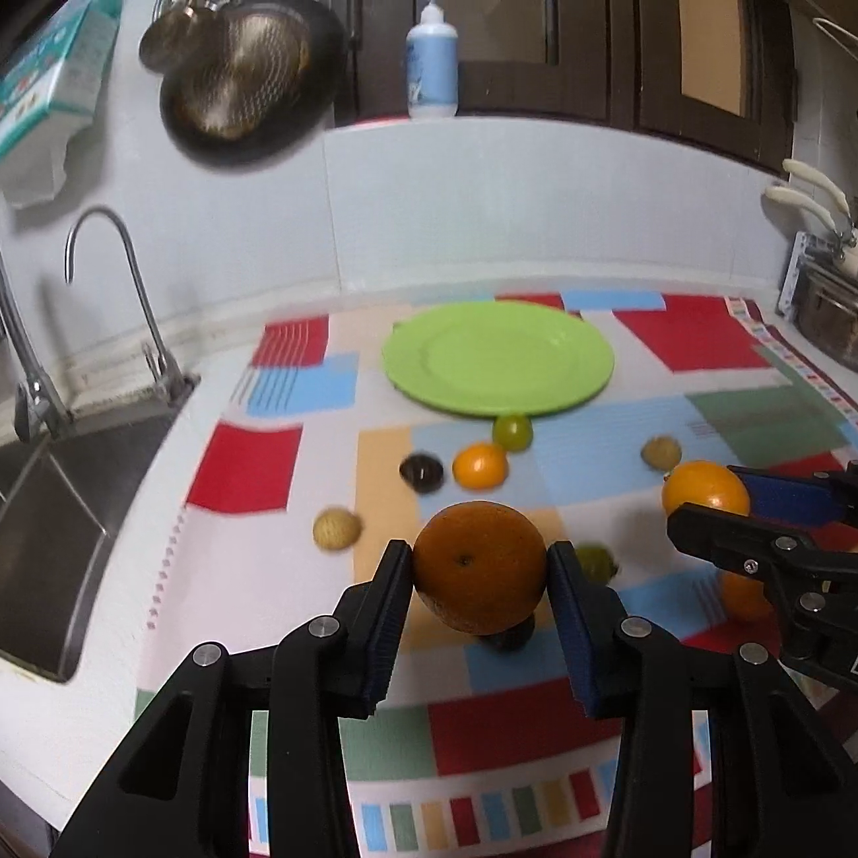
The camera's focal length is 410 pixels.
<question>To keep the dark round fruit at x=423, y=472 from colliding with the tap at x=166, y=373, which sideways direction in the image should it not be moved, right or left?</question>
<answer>Left</answer>
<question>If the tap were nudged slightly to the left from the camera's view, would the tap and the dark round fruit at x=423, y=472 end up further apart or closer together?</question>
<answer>Further apart</answer>
